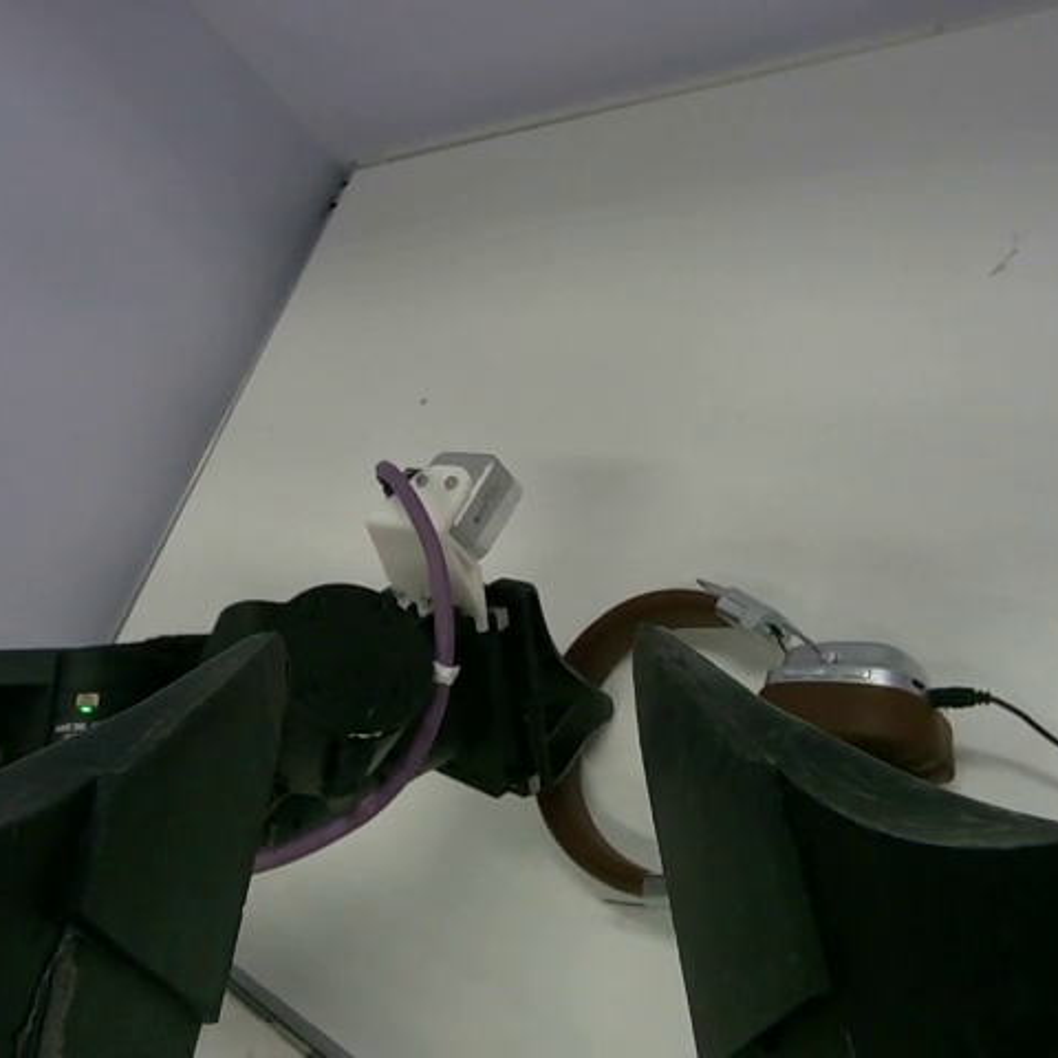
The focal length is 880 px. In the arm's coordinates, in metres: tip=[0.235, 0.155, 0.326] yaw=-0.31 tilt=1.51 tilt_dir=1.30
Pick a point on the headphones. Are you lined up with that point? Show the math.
Headphones: pixel (847, 688)
Spot straight below the gripper: (887, 936)
Error right in the picture ~ 0.021 m, after correcting for the viewing angle (in raw pixels, the point is left of the landing spot)
Error up in the picture ~ 0.076 m
Picture right, in the arm's axes = (cos(yaw), sin(yaw)) = (cos(-0.31), sin(-0.31)) = (0.952, -0.305)
Picture up, in the arm's axes = (-sin(yaw), cos(yaw)) = (0.305, 0.952)
Move = error right * picture right + error up * picture up = 0.021 * (0.952, -0.305) + 0.076 * (0.305, 0.952) = (0.043, 0.066) m
Goal = tip + move = (0.235, 0.155) + (0.043, 0.066) = (0.278, 0.221) m
Length of the move = sqrt(0.043**2 + 0.066**2) = 0.079 m
Lined up (within 0.02 m)? 0.079 >= 0.02, so no
